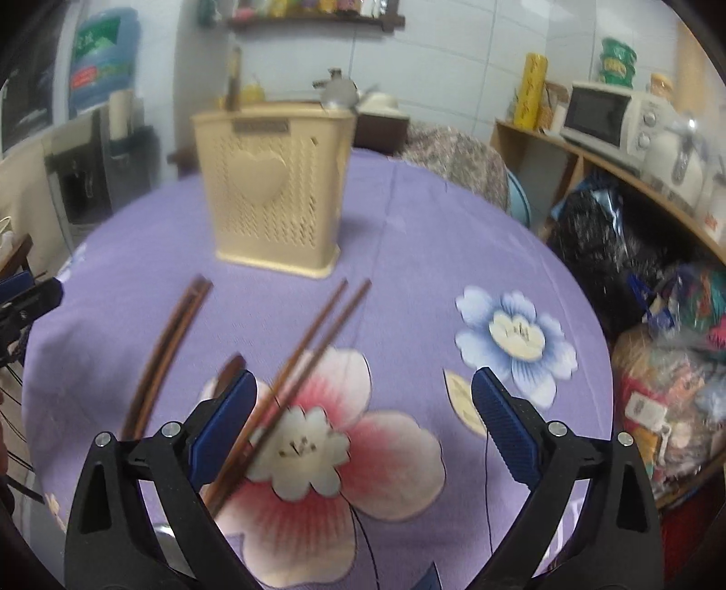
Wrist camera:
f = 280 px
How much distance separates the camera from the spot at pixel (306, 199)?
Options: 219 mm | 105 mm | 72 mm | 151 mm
219 mm

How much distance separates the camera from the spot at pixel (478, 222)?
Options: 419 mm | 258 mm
419 mm

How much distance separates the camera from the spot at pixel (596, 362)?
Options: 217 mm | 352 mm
217 mm

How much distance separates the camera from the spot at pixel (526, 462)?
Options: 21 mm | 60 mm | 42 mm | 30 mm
60 mm

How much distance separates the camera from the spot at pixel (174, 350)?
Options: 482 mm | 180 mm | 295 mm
180 mm

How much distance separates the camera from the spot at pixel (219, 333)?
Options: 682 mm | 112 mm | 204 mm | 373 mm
204 mm

